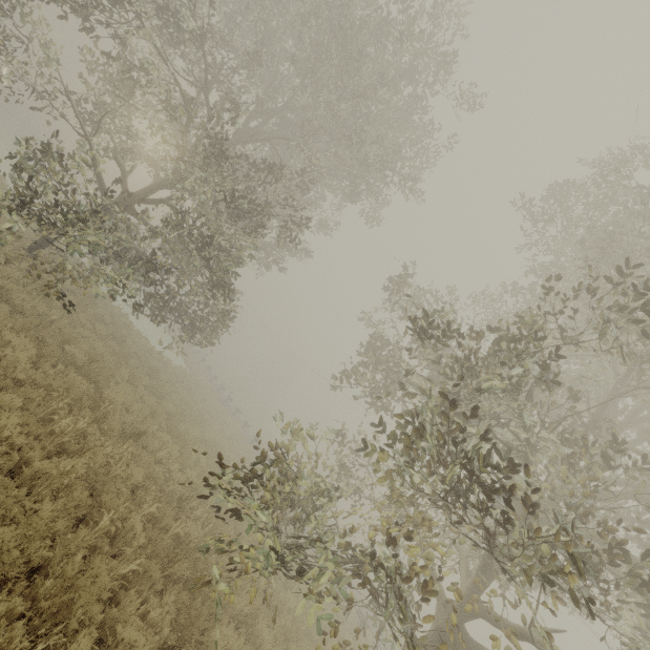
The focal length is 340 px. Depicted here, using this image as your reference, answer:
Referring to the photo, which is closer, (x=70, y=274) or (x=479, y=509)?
(x=479, y=509)

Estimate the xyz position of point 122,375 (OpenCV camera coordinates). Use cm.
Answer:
(-695, 173, 1151)

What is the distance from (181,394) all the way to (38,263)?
8296 millimetres

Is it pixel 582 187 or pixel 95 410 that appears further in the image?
pixel 582 187

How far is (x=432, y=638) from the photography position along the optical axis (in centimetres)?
745

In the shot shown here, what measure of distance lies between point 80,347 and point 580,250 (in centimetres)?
1544

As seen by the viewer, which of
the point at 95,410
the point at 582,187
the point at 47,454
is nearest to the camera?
the point at 47,454

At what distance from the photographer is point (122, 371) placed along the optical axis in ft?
37.9

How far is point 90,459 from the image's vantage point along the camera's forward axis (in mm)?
6062

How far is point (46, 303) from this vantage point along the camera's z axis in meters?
9.93

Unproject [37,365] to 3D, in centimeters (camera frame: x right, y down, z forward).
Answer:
(-642, 92, 749)

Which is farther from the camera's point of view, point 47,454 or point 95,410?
point 95,410

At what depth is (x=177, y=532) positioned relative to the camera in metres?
7.07

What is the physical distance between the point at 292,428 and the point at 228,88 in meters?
13.4

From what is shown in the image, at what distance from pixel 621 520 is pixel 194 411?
16386 mm

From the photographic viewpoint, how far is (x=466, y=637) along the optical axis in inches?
290

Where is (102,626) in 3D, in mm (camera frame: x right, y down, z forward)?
(-2958, 4003, 4443)

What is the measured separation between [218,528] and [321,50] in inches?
620

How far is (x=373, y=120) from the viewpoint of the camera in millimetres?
13009

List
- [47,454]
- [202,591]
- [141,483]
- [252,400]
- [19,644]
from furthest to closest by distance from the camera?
[252,400]
[141,483]
[202,591]
[47,454]
[19,644]

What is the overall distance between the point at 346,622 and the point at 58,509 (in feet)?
48.5

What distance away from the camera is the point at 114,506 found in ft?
19.2

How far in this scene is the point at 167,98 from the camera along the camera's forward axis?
9.48 m
